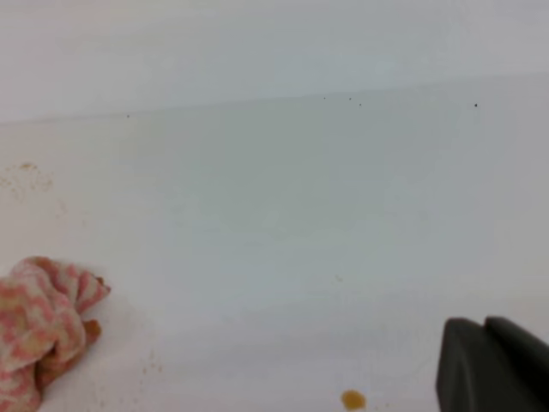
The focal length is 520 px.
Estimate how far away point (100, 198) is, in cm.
44.9
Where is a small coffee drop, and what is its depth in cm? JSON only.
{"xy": [352, 399], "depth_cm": 29.7}
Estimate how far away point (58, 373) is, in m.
0.303
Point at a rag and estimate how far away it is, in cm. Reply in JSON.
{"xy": [43, 336], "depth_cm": 28.4}
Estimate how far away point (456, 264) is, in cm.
38.6
